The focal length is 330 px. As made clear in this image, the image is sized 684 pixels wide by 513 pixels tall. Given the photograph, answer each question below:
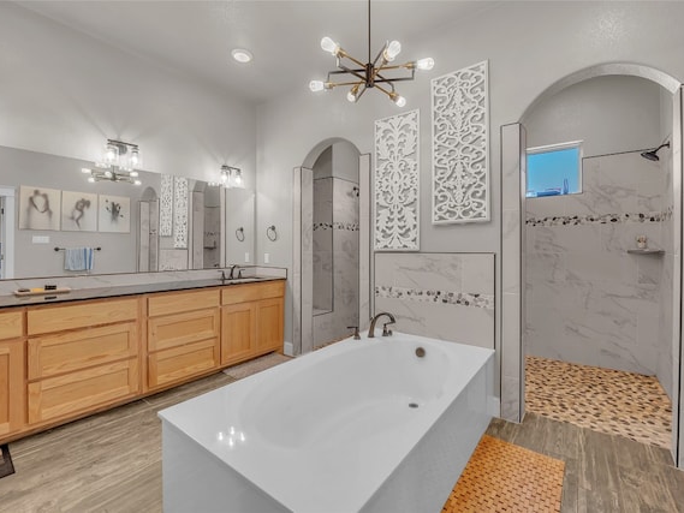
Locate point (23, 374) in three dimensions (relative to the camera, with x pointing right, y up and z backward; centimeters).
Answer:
(-195, -72, -208)

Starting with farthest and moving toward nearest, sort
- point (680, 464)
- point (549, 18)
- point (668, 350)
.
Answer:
point (668, 350)
point (549, 18)
point (680, 464)

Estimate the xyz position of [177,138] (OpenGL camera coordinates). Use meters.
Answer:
(-1.66, 1.19, -3.40)

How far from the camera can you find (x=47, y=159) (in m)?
2.61

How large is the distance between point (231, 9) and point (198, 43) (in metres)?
0.60

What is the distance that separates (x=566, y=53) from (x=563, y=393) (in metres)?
2.53

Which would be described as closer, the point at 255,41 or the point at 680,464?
the point at 680,464

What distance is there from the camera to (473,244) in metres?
2.46

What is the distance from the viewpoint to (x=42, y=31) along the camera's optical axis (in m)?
2.58

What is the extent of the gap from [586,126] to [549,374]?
8.06 feet

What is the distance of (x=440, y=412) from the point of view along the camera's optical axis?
1424 millimetres

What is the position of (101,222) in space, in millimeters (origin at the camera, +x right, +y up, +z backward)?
(-2009, 282, -2823)

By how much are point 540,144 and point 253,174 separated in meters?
3.28

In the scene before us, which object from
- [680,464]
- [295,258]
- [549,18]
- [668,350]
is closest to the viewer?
[680,464]

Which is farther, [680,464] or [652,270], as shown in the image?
[652,270]

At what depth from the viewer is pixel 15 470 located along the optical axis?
6.05 feet

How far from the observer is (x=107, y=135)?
2.91 metres

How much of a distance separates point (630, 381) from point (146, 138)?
16.2 feet

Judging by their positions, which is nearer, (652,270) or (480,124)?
(480,124)

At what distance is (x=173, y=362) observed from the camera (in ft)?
9.27

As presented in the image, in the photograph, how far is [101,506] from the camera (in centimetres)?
159

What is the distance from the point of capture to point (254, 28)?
2.69m

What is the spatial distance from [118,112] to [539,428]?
13.7ft
